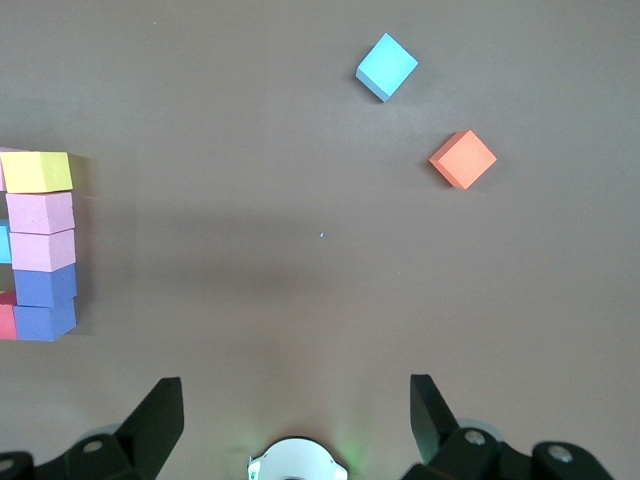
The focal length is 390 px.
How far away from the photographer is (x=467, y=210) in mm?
627

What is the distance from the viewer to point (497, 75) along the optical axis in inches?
22.88

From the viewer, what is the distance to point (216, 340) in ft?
2.264

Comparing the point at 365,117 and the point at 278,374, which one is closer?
the point at 365,117

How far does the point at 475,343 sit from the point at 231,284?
43.8 cm

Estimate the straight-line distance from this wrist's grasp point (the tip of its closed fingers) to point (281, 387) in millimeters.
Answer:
585

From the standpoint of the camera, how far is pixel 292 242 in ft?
2.123

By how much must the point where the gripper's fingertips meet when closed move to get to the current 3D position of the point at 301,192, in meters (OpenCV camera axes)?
(-0.023, -0.139, 0.465)

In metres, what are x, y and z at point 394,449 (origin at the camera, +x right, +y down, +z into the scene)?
(0.137, 0.394, 0.728)

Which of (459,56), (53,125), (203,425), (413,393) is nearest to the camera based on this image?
(413,393)

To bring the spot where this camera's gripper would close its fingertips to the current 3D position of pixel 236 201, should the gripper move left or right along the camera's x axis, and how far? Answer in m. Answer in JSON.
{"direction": "left", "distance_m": 0.130}

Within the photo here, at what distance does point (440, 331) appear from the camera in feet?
2.209

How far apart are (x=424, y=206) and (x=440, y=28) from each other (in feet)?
0.873

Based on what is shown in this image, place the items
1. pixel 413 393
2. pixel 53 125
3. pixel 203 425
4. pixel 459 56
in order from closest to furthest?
1. pixel 413 393
2. pixel 459 56
3. pixel 53 125
4. pixel 203 425

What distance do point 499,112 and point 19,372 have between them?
95.8 cm

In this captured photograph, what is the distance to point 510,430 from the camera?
711 millimetres

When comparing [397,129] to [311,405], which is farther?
[311,405]

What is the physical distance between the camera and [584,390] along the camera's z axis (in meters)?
0.688

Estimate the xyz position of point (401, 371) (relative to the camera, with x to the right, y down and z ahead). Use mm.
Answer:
(142, 233, 692)

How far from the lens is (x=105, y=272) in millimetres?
669

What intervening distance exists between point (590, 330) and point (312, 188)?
538mm

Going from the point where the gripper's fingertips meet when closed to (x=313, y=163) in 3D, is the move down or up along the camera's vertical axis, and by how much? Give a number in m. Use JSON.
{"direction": "up", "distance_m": 0.184}

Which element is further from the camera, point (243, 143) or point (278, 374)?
point (278, 374)

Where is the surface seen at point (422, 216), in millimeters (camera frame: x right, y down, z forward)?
(163, -41, 631)

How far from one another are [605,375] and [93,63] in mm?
1005

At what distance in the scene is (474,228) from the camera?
2.075 ft

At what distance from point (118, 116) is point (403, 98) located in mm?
450
